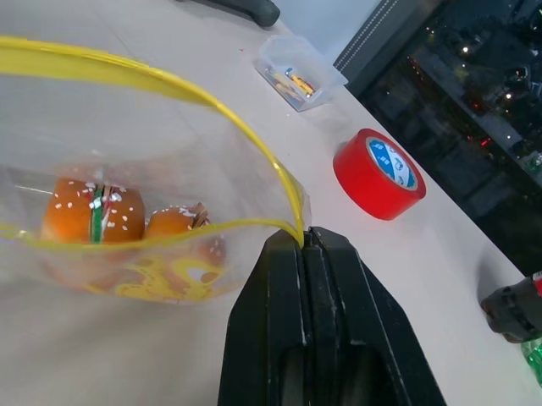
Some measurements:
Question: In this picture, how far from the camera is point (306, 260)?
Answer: 0.075 m.

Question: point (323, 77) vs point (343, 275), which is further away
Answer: Point (323, 77).

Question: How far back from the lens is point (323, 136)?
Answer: 0.439 m.

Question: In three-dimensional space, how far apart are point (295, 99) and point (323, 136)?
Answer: 0.061 m.

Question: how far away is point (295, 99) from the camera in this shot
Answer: 0.441 m.

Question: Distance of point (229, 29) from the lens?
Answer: 0.489 m.

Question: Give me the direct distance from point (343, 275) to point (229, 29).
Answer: 0.504 m.

